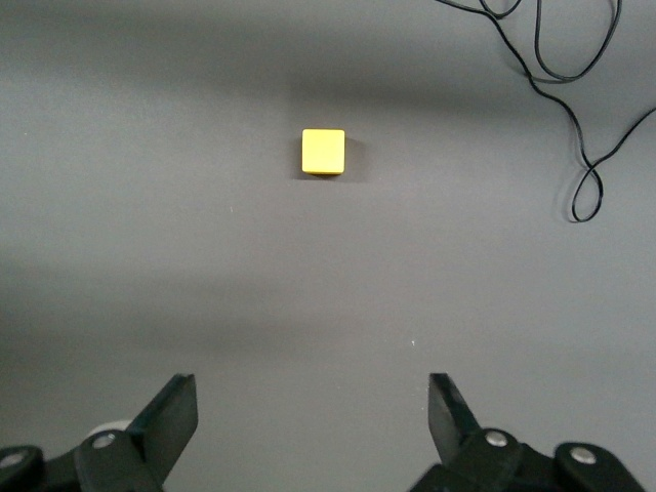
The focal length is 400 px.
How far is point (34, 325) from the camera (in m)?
0.553
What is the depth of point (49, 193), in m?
0.528
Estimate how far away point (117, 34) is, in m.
0.501
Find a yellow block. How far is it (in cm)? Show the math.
Location: (322, 144)
Edge pixels: (323, 129), (323, 173)
Apparent size = 173 - 129 = 44 px
Physical size ≈ 5.2 cm
Depth = focal length · physical size / apparent size = 400 · 5.2 / 44 = 47.3 cm
